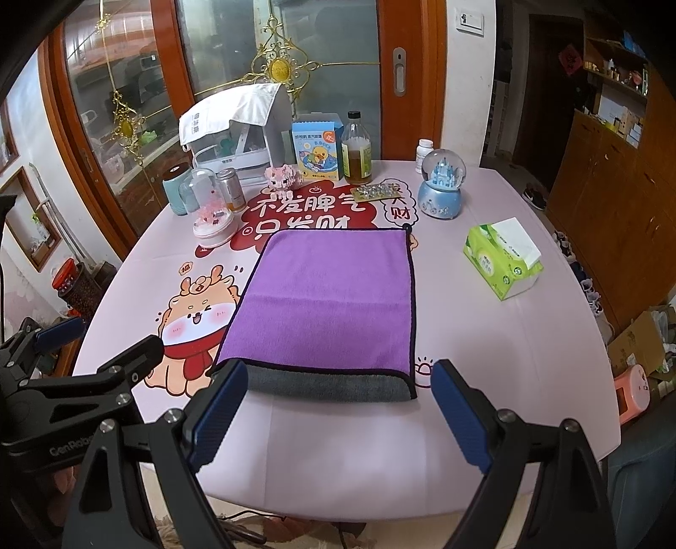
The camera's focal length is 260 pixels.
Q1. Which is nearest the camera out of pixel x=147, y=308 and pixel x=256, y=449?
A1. Pixel x=256, y=449 is nearer.

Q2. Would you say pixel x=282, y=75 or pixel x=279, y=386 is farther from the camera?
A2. Pixel x=282, y=75 is deeper.

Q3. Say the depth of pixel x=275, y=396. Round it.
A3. Approximately 32cm.

